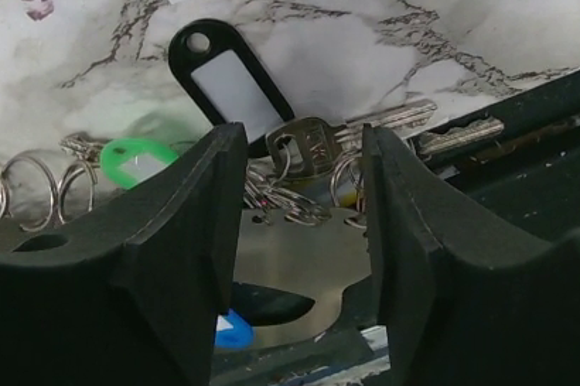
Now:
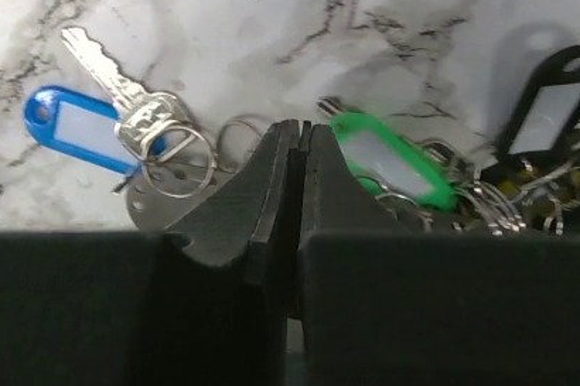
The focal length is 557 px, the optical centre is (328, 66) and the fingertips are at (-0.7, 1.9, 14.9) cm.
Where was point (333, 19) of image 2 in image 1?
[120, 47]
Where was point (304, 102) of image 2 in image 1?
[89, 126]
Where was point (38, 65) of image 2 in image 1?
out of view
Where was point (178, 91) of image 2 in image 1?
out of view
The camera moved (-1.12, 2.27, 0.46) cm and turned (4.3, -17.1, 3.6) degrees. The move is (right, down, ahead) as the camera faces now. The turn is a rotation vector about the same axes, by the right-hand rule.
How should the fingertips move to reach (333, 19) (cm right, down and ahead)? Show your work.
Match in image 1: (120, 47)
Lens distortion: small
Corrected for the turn = (120, 47) rotated by (-4.3, 17.1, -3.6) degrees = (296, 96)
Shift in y = 96 − 19 = 77 px
Pixels from centre = 96 − 66 = 30 px
Depth = (focal length × move down − pixels from centre × move ahead) / shift = (557 × 2.27 − 30 × 0.46) / 77 = (1264.39 − 13.8) / 77 = 1250.59 / 77 = 16.2 cm
Right of the camera = (x − centre x) × depth / focal length = (333 − 328) × 16.2 / 557 = 0.1 cm
Down from the camera = (y − centre y) × depth / focal length = (19 − 66) × 16.2 / 557 = -1.4 cm
Offset = (right, down, depth) − fingertips = (0.1, -1.4, 16.2) − (-0.7, 1.9, 14.9) = (0.8, -3.3, 1.3) cm
Between the fingers? no
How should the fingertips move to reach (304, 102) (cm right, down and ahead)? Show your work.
Match in image 1: (89, 126)
Lens distortion: small
Corrected for the turn = (89, 126) rotated by (-4.3, 17.1, -3.6) degrees = (272, 172)
Shift in y = 172 − 102 = 70 px
Pixels from centre = 172 − 66 = 106 px
Depth = (focal length × move down − pixels from centre × move ahead) / shift = (557 × 2.27 − 106 × 0.46) / 70 = (1264.39 − 48.76) / 70 = 1215.63 / 70 = 17.4 cm
Right of the camera = (x − centre x) × depth / focal length = (304 − 328) × 17.4 / 557 = -0.7 cm
Down from the camera = (y − centre y) × depth / focal length = (102 − 66) × 17.4 / 557 = 1.1 cm
Offset = (right, down, depth) − fingertips = (-0.7, 1.1, 17.4) − (-0.7, 1.9, 14.9) = (0.0, -0.8, 2.5) cm
Between the fingers? no
